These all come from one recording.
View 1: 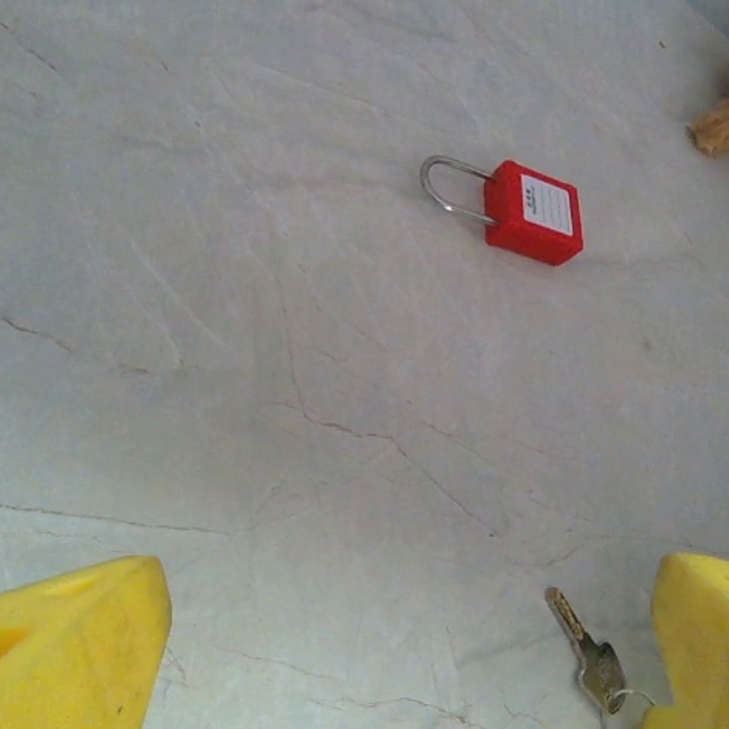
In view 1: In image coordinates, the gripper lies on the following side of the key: left.
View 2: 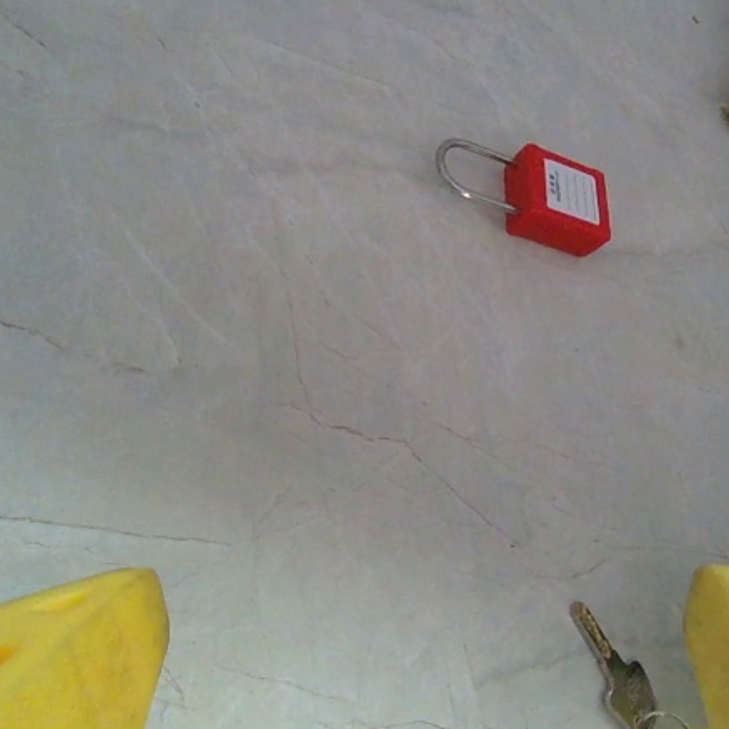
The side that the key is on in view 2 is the right.
